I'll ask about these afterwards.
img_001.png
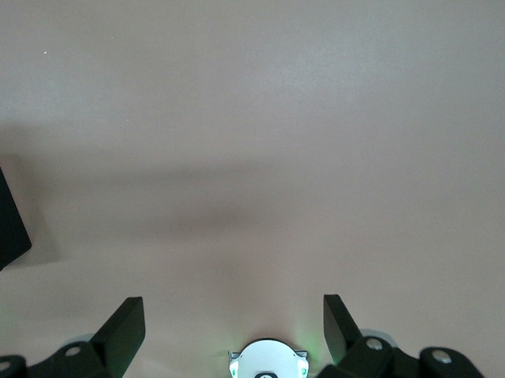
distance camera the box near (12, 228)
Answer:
0.642 m
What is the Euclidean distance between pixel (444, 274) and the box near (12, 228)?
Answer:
0.928 m
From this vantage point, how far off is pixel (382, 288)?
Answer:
0.668 m
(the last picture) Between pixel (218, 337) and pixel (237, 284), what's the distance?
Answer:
0.153 m
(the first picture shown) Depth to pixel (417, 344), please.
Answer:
0.698 m
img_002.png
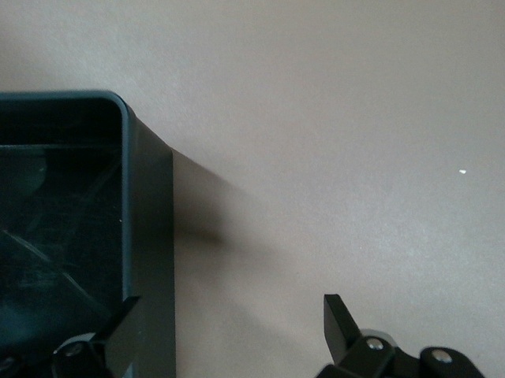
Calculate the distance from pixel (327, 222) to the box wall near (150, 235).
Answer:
0.134 m
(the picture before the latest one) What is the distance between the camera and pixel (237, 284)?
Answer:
0.687 m
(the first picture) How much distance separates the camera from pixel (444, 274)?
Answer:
0.650 m
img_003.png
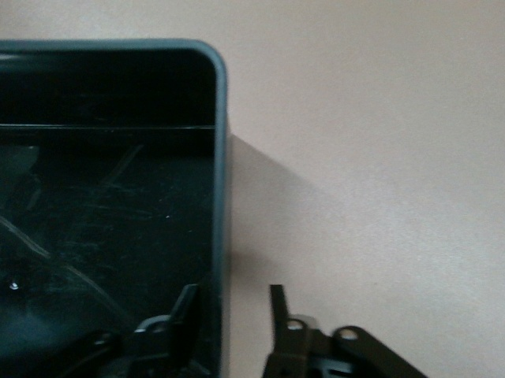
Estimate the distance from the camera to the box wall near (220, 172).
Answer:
0.108 m
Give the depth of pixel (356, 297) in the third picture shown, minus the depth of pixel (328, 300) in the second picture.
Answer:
0.063 m
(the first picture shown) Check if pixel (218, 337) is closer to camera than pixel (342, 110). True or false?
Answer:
false
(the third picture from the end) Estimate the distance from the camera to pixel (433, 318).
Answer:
0.678 m
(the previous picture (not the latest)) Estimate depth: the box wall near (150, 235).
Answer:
0.177 m
